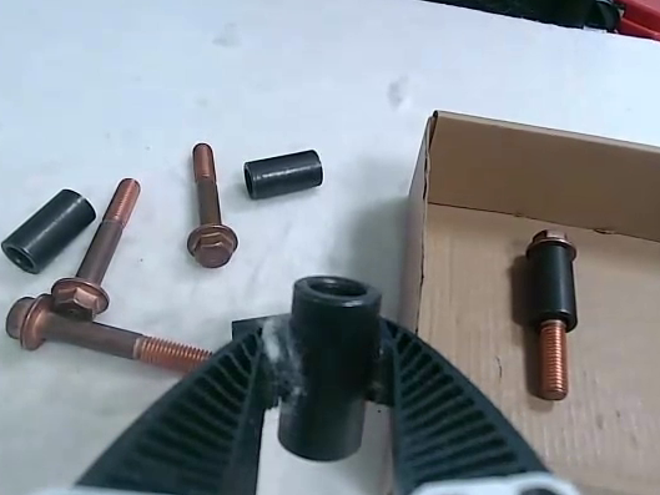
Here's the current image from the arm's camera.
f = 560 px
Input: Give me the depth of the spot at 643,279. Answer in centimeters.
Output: 26.0
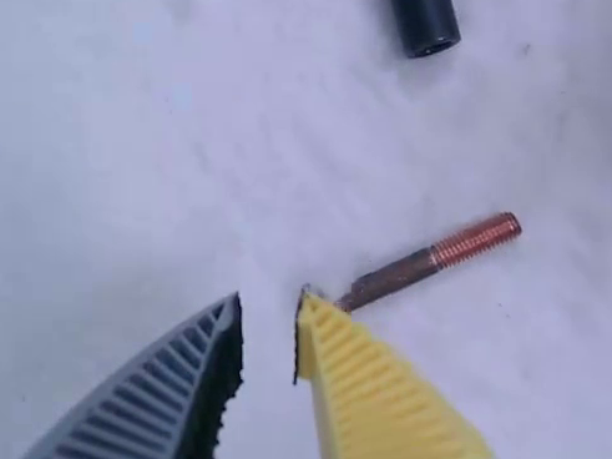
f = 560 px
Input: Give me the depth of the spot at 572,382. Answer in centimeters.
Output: 20.1
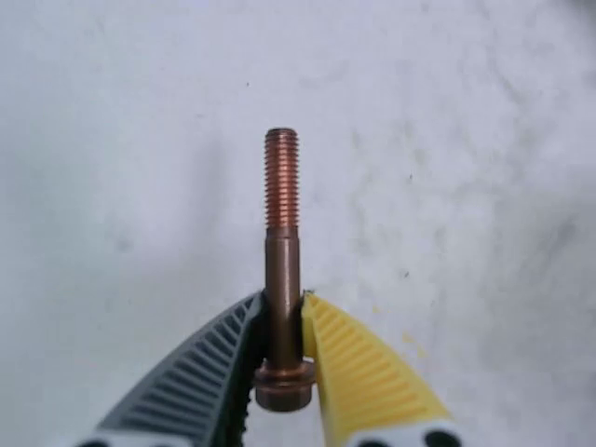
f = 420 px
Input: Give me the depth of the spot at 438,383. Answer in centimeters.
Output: 18.7
